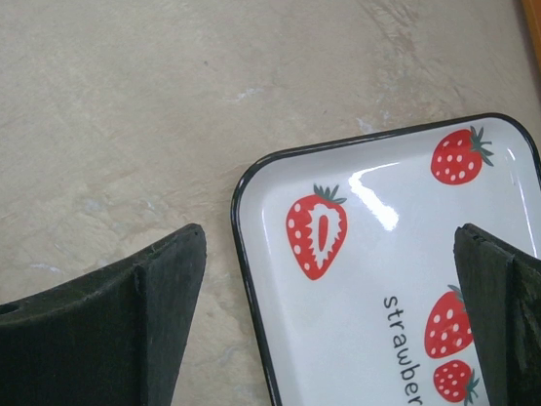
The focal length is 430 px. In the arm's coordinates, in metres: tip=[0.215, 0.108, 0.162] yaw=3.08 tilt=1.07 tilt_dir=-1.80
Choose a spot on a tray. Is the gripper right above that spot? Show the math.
Tray: pixel (380, 182)
Going straight down, the gripper lands at: (266, 241)
Offset right in the picture ≈ 0.087 m
Offset up in the picture ≈ 0.046 m
Picture right, in the arm's axes = (cos(yaw), sin(yaw)) = (cos(3.08), sin(3.08)) = (-0.998, 0.062)
Picture up, in the arm's axes = (-sin(yaw), cos(yaw)) = (-0.062, -0.998)
Move = offset right · picture right + offset up · picture up = 0.087 · (-0.998, 0.062) + 0.046 · (-0.062, -0.998) = (-0.090, -0.041) m
Goal = tip + move = (0.215, 0.108) + (-0.090, -0.041) = (0.125, 0.067) m
Length of the move = √((-0.090)² + (-0.041)²) = 0.099 m
Lined up (within 0.02 m)? 0.099 ≥ 0.02, so no
